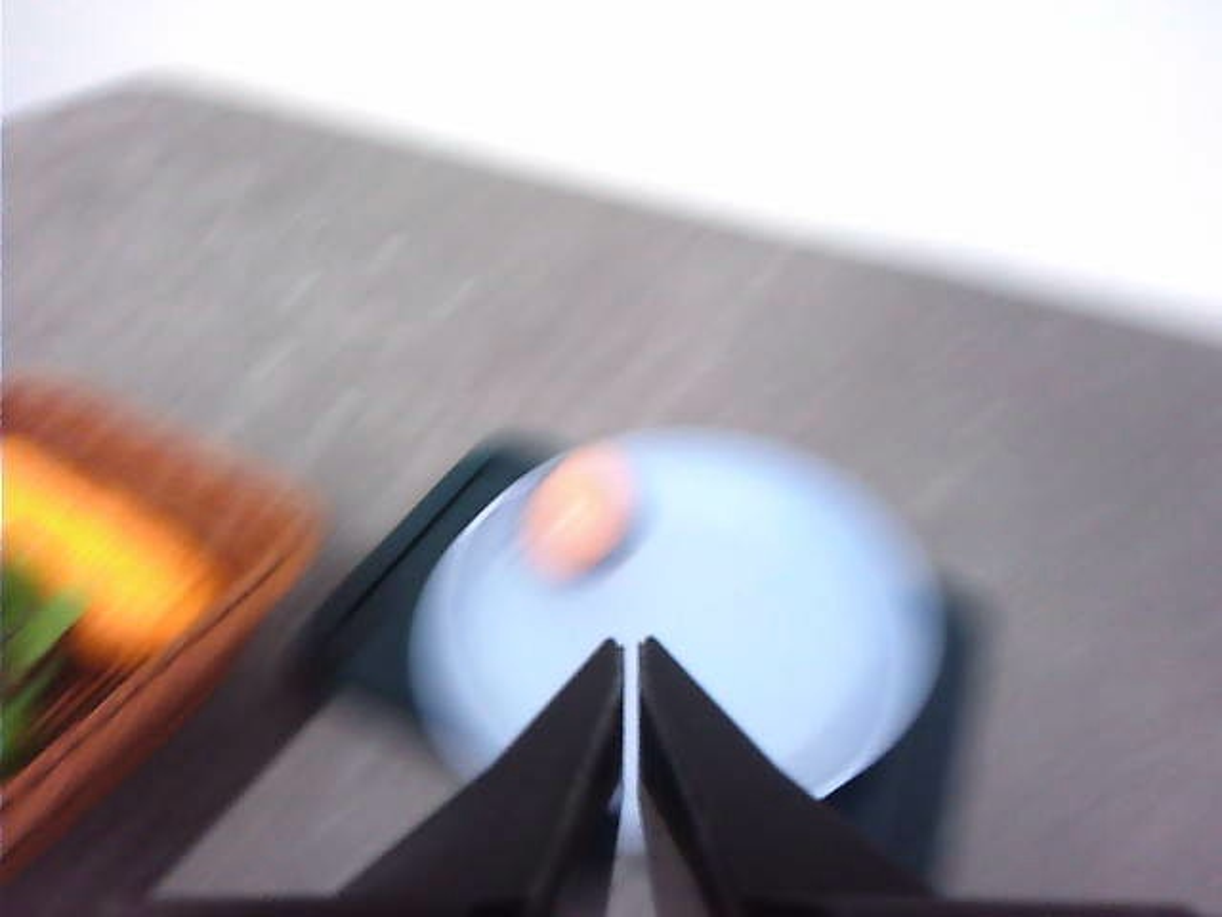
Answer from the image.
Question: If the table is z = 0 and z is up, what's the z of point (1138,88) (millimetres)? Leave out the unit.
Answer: 137

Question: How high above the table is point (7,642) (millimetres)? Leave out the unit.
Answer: 38

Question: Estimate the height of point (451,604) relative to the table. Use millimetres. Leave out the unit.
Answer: 27

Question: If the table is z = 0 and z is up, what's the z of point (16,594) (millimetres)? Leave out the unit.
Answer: 45

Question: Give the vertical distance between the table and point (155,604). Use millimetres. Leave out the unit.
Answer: 44

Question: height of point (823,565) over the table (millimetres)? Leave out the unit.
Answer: 15

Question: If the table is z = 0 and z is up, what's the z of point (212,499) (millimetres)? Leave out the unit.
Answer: 48

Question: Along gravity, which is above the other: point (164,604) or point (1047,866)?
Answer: point (164,604)

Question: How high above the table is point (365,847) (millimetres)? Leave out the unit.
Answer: 0

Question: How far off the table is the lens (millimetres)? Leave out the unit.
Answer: 298

